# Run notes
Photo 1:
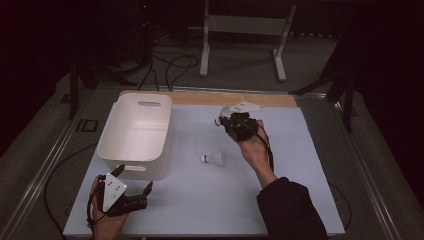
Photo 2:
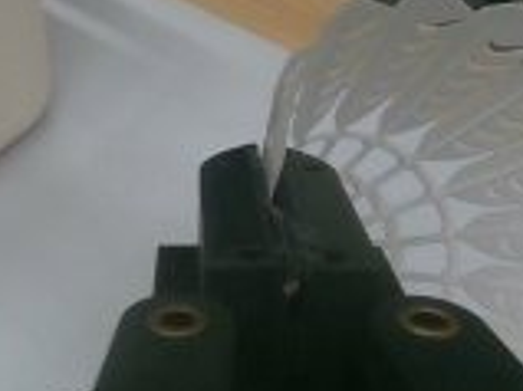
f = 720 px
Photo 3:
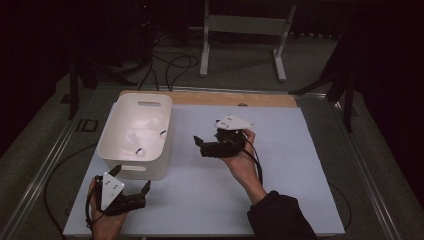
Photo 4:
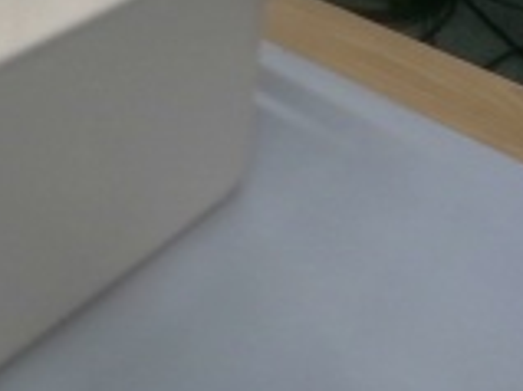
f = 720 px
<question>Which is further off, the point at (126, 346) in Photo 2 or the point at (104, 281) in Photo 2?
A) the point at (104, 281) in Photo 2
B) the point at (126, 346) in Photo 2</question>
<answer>A</answer>
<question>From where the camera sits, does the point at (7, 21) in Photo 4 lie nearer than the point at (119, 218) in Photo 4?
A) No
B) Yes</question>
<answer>A</answer>
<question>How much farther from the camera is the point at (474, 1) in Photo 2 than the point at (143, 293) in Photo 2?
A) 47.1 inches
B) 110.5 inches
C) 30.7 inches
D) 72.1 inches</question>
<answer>A</answer>
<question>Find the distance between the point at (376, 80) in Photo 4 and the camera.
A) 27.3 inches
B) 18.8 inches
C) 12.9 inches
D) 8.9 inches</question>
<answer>B</answer>
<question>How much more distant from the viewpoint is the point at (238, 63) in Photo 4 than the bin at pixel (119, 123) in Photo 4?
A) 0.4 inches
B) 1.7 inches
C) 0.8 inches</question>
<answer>B</answer>
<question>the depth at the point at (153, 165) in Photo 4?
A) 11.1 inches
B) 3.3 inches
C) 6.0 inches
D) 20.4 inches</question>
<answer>A</answer>
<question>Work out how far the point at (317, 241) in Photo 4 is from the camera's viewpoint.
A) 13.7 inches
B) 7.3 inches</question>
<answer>A</answer>
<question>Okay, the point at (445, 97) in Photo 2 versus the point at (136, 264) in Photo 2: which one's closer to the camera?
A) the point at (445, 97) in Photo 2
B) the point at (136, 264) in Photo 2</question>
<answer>A</answer>
